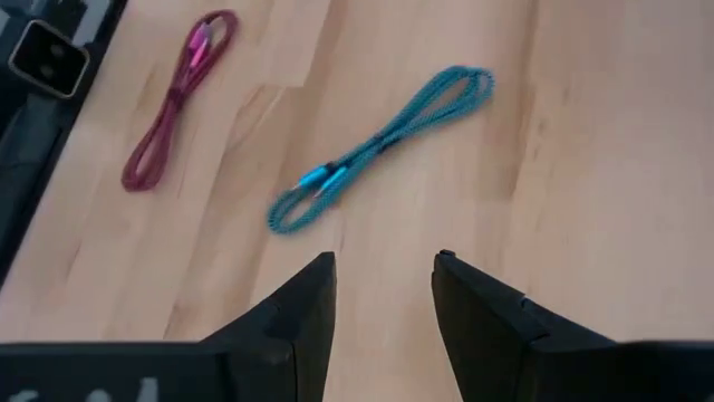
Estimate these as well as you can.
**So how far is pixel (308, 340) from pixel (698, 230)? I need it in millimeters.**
197

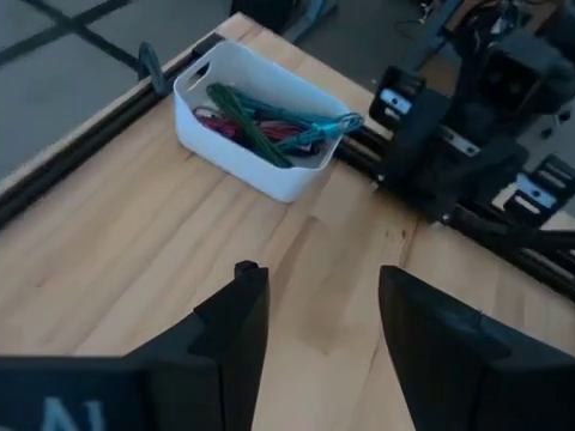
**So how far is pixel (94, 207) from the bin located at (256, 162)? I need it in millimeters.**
179

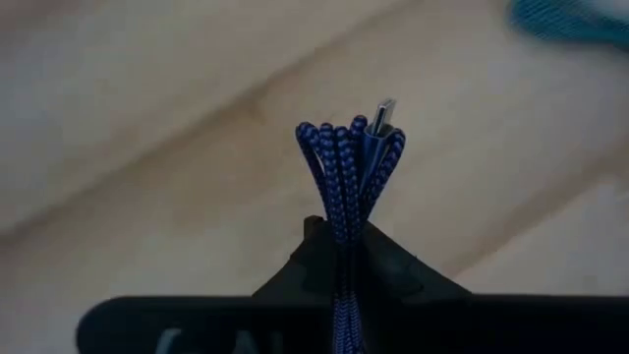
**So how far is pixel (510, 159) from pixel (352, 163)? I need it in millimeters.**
130

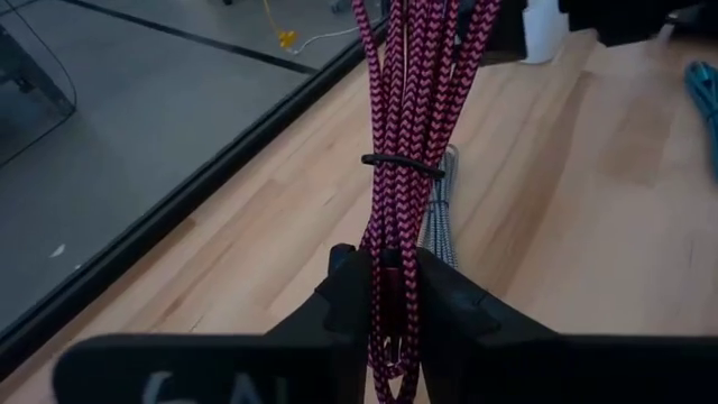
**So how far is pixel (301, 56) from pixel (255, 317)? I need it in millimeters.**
2136

